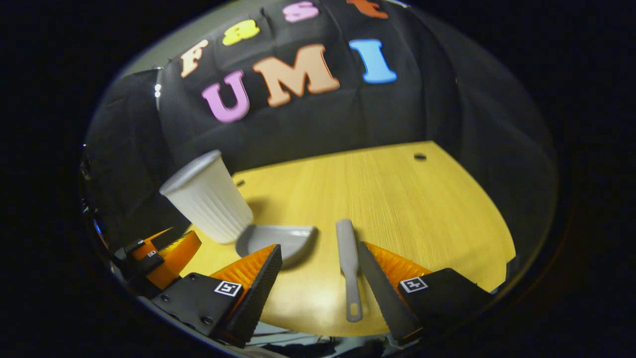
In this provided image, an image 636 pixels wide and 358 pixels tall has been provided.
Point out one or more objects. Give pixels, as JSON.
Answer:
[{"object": "broom", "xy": [348, 258]}]

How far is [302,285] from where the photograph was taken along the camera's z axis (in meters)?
0.224

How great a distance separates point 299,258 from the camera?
0.879 ft
